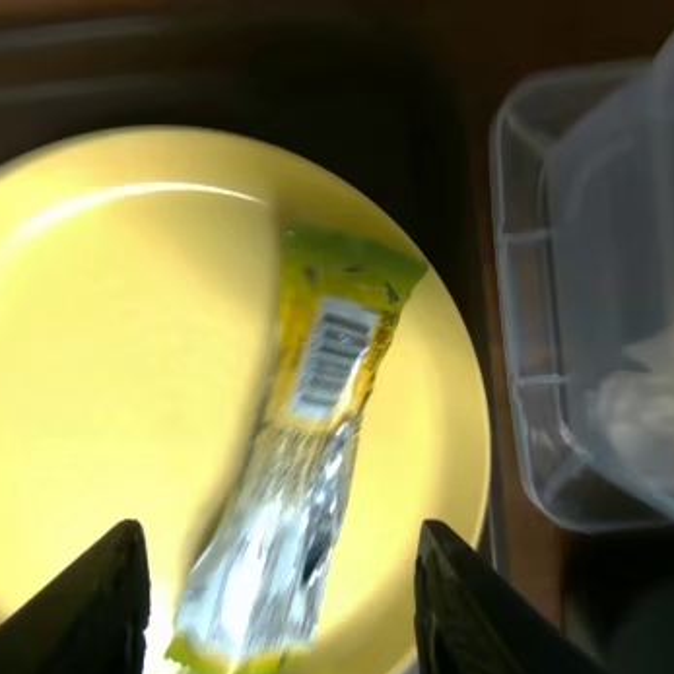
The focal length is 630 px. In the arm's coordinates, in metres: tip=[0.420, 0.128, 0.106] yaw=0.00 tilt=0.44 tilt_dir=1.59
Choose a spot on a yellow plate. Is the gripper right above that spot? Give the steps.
Yellow plate: pixel (53, 377)
Spot straight below the gripper: (278, 473)
Gap right in the picture ≈ -0.072 m
Gap up in the picture ≈ 0.026 m
Picture right, in the arm's axes = (cos(yaw), sin(yaw)) = (cos(0.00), sin(0.00)) = (1.000, 0.000)
Picture up, in the arm's axes = (-sin(yaw), cos(yaw)) = (0.000, 1.000)
Move = gap right × picture right + gap up × picture up = -0.072 × (1.000, 0.000) + 0.026 × (0.000, 1.000) = (-0.072, 0.026) m
Goal = tip + move = (0.420, 0.128) + (-0.072, 0.026) = (0.348, 0.154) m
Distance to move = √((-0.072)² + 0.026²) = 0.077 m
Lined up (within 0.02 m)? 0.077 ≥ 0.02, so no
